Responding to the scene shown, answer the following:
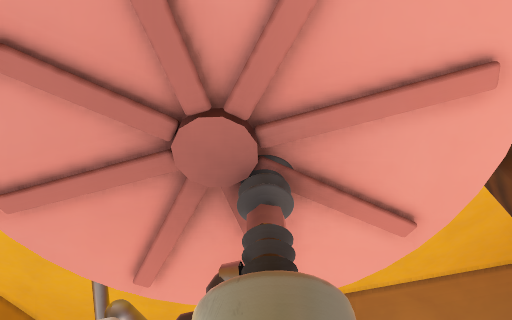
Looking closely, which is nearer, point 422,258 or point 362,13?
point 362,13

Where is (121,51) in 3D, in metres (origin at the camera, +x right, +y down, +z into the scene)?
(-0.039, -0.032, 0.093)

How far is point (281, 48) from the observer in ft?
0.29

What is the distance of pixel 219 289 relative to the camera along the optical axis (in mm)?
70

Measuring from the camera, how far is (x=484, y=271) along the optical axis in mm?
2125

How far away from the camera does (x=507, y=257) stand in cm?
207.2

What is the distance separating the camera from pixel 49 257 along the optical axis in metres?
0.15

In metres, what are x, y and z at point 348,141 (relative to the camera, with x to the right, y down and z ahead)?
(0.032, -0.007, 0.112)

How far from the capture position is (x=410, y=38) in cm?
9.2

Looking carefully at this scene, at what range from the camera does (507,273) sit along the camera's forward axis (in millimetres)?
2074

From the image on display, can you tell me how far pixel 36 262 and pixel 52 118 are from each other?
2.38 m

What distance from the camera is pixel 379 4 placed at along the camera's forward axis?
0.09 metres

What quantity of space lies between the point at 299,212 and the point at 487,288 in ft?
8.30

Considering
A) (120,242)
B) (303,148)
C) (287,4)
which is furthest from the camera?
(120,242)

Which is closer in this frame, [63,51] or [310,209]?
[63,51]

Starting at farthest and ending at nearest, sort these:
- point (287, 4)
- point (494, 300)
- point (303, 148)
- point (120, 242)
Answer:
1. point (494, 300)
2. point (120, 242)
3. point (303, 148)
4. point (287, 4)

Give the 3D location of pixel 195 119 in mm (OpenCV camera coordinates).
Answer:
(-19, -13, 100)

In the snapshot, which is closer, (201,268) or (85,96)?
(85,96)

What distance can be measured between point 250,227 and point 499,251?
2537mm

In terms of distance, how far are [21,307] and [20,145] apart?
114.92 inches

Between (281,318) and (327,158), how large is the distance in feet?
0.22

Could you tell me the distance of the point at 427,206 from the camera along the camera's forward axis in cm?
13.1

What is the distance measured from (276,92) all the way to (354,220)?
0.07 meters
